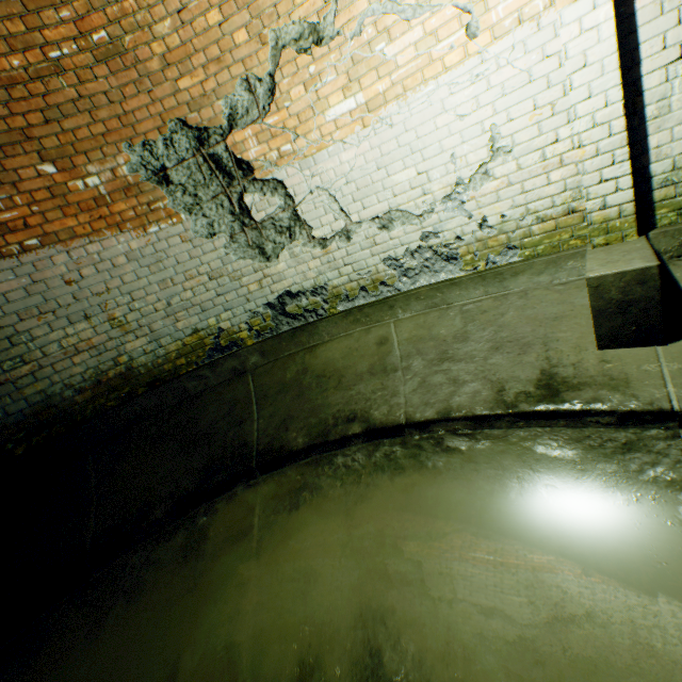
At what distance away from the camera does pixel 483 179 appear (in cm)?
295

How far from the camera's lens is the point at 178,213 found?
11.6 ft

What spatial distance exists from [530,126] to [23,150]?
14.0 feet

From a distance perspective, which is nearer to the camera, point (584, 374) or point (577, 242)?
point (584, 374)

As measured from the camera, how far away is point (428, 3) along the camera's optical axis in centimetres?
257

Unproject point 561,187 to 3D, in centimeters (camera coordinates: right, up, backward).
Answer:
(175, 123, -271)

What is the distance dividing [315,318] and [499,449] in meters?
2.42

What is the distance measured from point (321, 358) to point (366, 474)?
159cm

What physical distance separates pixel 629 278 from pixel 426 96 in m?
2.11

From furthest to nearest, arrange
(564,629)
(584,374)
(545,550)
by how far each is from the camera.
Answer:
(584,374)
(545,550)
(564,629)

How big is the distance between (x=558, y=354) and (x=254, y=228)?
3.05 m

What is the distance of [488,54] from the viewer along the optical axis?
257cm

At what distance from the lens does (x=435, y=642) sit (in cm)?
129

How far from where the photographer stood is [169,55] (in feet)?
9.90

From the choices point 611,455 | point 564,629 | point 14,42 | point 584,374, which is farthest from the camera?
point 14,42

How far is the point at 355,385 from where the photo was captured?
3.19 meters

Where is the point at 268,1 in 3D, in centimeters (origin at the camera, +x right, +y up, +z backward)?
(-60, 279, -280)

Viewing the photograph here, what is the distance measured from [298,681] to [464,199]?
11.1 ft

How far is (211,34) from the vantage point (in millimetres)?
2945

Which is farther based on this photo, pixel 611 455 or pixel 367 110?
pixel 367 110

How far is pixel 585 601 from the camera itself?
1.24 m

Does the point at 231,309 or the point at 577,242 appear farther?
the point at 231,309

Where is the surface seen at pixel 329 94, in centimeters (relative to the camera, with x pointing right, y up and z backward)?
(-10, 222, -306)
